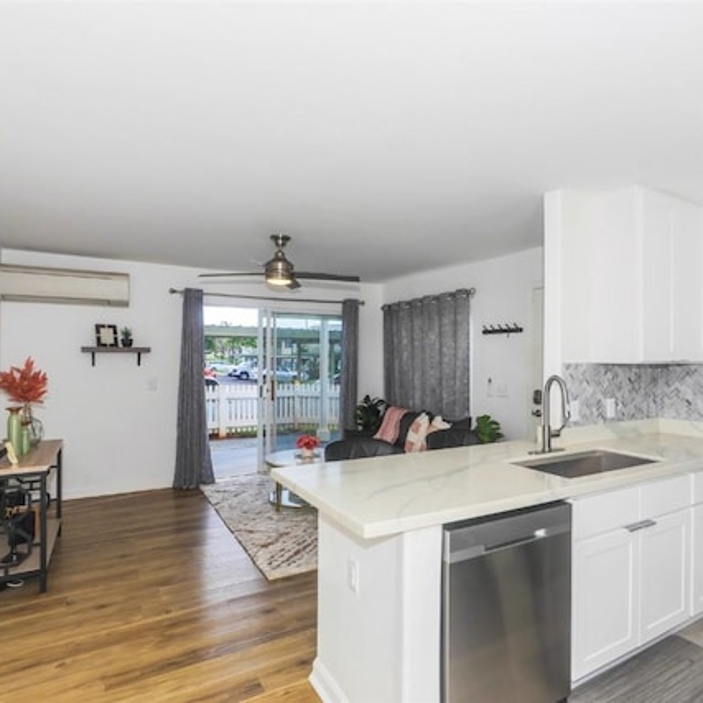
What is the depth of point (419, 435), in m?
4.918
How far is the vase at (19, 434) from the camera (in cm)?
314.6
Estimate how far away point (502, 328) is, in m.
4.803
